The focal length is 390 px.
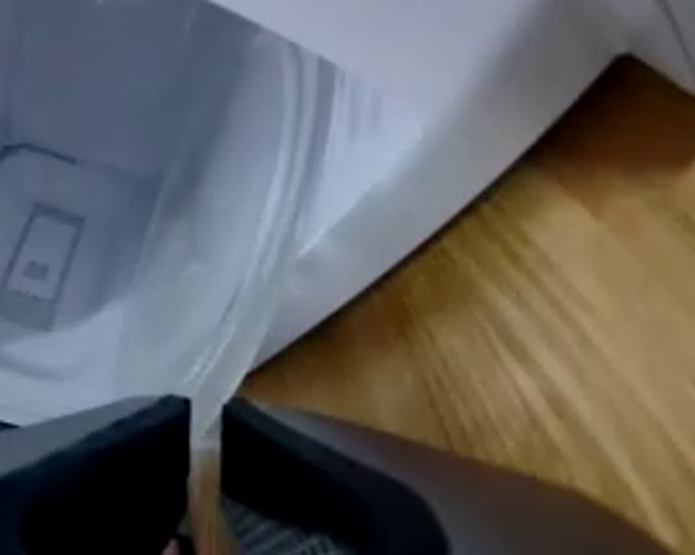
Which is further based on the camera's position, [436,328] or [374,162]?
[436,328]

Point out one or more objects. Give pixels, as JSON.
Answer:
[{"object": "plate", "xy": [245, 229]}]

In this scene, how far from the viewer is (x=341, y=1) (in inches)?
2.32

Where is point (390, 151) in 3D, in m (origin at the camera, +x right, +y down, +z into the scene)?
(0.011, -0.030, 0.096)

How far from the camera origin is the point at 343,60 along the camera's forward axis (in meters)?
0.068

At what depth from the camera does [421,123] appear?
0.283ft

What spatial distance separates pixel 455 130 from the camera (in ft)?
0.296

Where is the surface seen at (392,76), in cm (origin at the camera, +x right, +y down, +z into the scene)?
(1.1, -3.9, 7.4)

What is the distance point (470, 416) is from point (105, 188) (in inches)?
15.29

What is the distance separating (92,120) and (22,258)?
15.7 cm

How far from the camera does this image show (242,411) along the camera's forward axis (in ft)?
0.331

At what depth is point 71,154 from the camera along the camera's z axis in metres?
0.328

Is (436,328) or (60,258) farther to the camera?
(60,258)

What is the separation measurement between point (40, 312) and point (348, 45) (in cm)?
33.2

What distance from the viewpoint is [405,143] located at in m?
0.093

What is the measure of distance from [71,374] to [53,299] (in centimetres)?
7.8

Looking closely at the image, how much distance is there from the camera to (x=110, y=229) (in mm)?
338
